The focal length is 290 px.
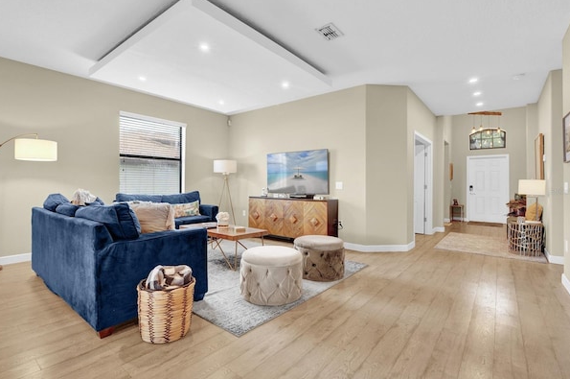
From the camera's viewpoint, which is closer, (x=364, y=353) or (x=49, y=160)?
(x=364, y=353)

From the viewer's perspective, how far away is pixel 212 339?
2001 mm

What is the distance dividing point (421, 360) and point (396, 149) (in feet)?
11.8

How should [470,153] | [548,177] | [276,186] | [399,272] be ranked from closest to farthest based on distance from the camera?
[399,272], [548,177], [276,186], [470,153]

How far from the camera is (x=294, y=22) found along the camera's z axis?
2.93 metres

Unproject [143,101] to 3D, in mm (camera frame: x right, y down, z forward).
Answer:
(-2624, -1628, 5214)

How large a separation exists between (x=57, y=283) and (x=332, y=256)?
2707mm

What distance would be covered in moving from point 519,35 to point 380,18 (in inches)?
65.2

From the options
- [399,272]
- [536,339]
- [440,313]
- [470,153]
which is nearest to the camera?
[536,339]

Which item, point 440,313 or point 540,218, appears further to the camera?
point 540,218

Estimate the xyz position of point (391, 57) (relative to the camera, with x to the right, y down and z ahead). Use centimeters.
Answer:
(136, -169, 370)

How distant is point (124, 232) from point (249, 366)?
4.27 feet

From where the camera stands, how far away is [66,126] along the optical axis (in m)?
4.27

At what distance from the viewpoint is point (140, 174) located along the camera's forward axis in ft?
17.3

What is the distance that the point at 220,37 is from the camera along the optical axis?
2928 millimetres

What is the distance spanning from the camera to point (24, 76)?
12.8ft

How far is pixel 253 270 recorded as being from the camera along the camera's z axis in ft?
8.45

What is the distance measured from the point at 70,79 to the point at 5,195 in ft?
6.29

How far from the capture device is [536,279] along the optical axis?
11.2 ft

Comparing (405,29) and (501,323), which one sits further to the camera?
(405,29)

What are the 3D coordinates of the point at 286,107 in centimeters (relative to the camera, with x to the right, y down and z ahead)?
(3, -165, 579)

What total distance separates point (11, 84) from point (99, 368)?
421 centimetres

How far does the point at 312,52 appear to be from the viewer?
361cm
